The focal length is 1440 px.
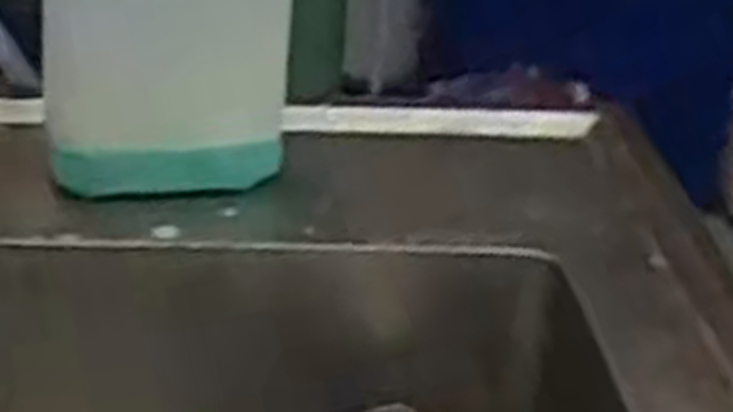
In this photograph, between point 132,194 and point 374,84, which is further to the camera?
point 374,84

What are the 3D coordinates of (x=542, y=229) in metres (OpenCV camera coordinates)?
(0.134, 0.018, 1.121)

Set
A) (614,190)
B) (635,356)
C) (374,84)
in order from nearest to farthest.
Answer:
(635,356) < (614,190) < (374,84)

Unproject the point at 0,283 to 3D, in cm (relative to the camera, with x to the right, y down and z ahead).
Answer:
(-26.8, 5.7, 104.0)

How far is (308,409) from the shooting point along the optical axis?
1.153m

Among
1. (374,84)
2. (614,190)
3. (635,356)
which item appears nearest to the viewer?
(635,356)

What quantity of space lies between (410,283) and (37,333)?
0.281 m

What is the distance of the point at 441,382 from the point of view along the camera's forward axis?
1.170m

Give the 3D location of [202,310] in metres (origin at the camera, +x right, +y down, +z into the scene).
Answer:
(-0.122, 0.078, 1.064)

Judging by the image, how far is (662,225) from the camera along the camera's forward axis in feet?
3.690

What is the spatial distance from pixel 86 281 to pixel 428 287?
0.257m

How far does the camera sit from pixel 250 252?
104.9 cm

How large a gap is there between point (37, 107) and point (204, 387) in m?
0.299

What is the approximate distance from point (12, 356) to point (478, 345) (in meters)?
0.365

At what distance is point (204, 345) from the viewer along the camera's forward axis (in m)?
1.084

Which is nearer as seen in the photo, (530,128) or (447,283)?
(447,283)

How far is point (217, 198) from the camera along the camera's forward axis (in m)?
1.135

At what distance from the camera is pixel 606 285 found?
1.158 m

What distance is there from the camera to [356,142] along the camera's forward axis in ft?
4.027

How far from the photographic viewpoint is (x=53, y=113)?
3.893ft

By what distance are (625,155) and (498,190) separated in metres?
0.134

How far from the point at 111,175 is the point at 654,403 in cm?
43.3
